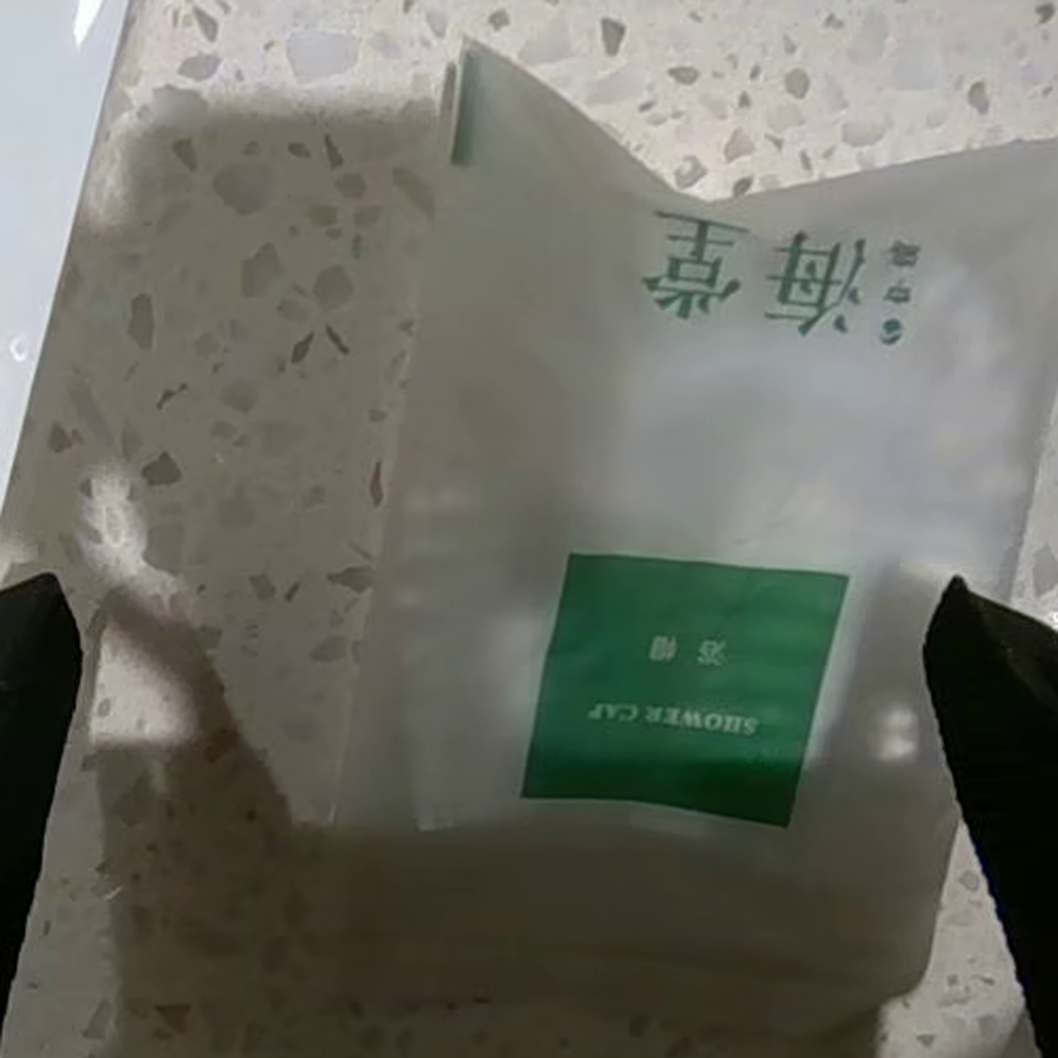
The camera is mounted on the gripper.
The green label at (x=689, y=653) is approximately 28 millimetres in width.
By my estimate, the translucent-white packet is 128 millimetres from the camera.
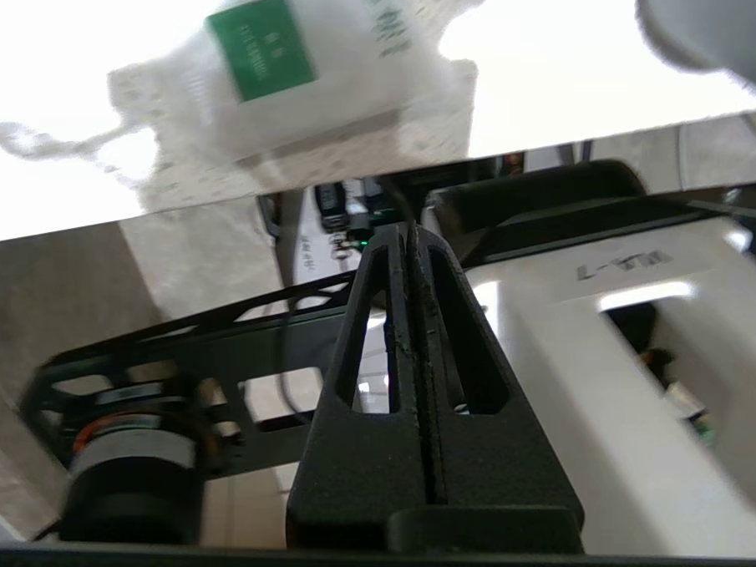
By my estimate, the green label is 170 millimetres from the camera.
